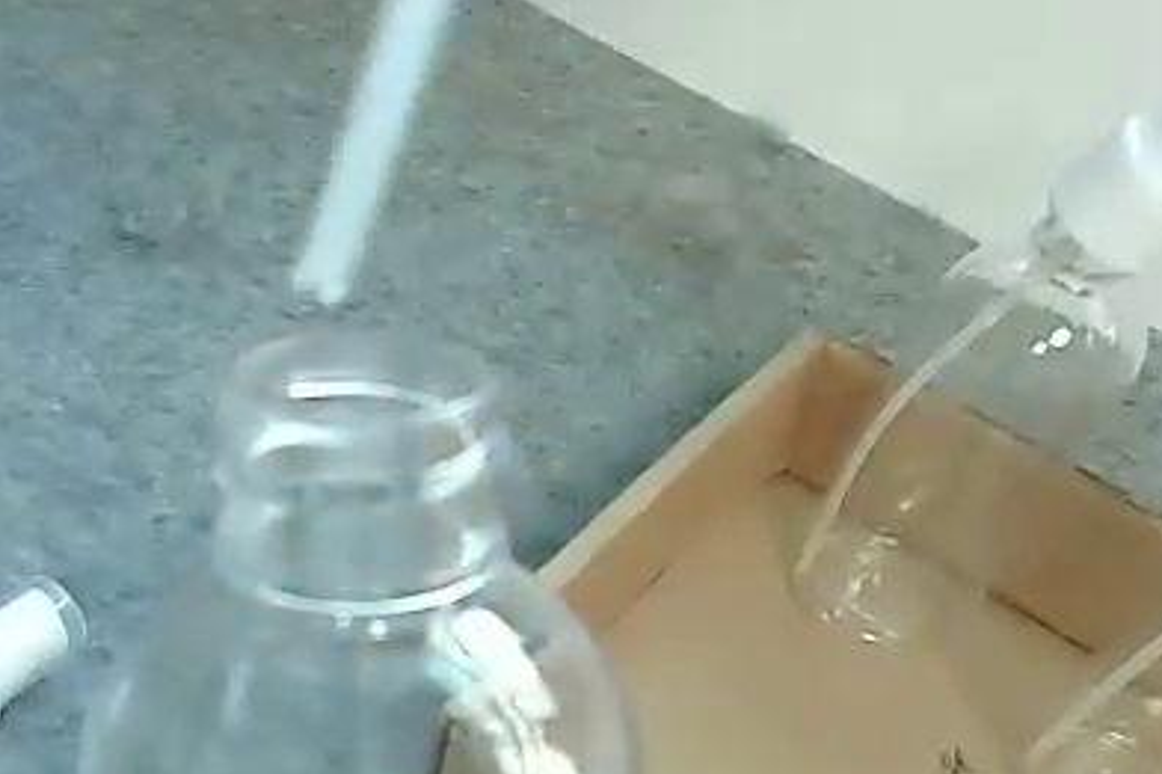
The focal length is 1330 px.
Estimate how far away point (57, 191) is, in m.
0.386
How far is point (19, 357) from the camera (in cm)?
33.8
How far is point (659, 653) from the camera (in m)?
0.299
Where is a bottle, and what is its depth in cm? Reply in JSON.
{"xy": [914, 532], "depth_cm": 32.4}
